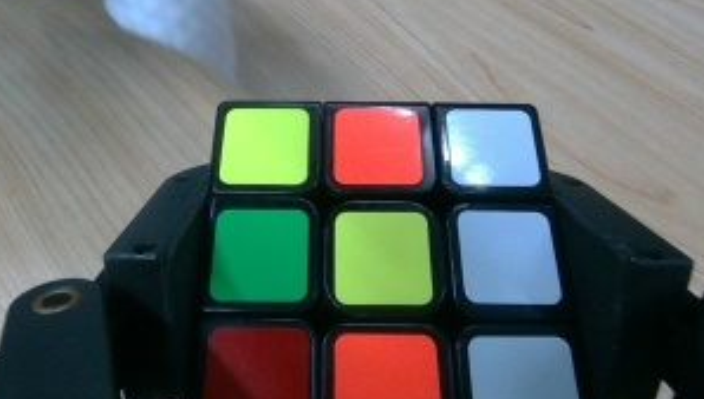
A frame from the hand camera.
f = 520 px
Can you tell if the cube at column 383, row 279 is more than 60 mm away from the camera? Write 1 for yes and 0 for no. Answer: 1
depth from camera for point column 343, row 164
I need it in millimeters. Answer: roughly 92 mm
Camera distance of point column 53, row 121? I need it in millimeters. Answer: roughly 201 mm
